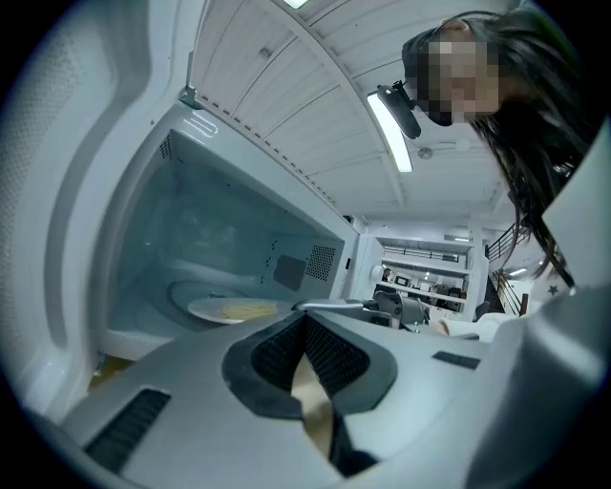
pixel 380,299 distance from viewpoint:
18 centimeters
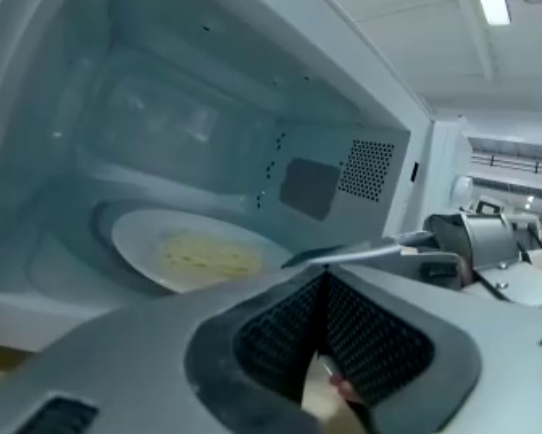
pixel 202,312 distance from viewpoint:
8 centimeters
